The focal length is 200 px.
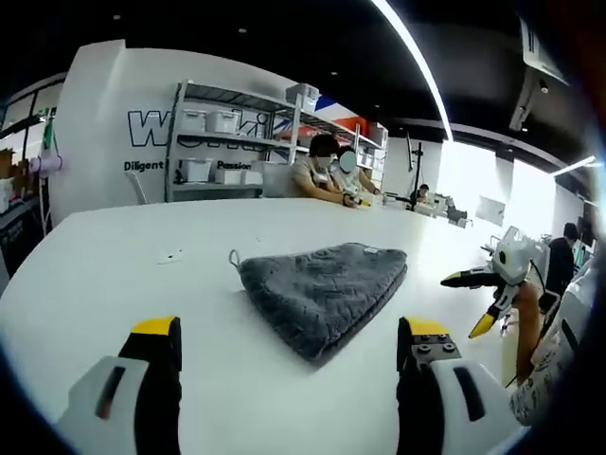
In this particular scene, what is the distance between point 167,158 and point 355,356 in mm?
2683

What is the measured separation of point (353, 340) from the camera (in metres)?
0.224

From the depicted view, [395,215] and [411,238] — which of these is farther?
[395,215]

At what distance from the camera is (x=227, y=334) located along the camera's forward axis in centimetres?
21.1

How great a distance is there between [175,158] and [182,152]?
0.121m

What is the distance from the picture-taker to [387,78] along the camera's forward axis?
2.646 meters

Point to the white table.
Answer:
(114, 274)

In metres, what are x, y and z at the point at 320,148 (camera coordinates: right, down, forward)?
(0.206, -0.722, 1.683)

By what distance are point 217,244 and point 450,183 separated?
6.184m

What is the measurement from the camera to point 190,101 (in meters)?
1.907

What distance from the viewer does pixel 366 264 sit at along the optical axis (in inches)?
14.79

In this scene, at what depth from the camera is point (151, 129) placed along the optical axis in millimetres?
1723

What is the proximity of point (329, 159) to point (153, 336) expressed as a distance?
1.795m

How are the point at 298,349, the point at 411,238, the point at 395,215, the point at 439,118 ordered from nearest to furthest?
the point at 298,349 < the point at 411,238 < the point at 395,215 < the point at 439,118

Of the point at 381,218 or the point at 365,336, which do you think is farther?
the point at 381,218

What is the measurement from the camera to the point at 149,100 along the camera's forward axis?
60.43 inches

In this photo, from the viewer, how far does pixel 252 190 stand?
291.6 cm

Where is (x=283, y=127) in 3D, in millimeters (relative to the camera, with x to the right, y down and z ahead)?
(-236, -1725, 3090)

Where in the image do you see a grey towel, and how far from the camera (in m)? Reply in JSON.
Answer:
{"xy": [322, 289], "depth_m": 0.272}
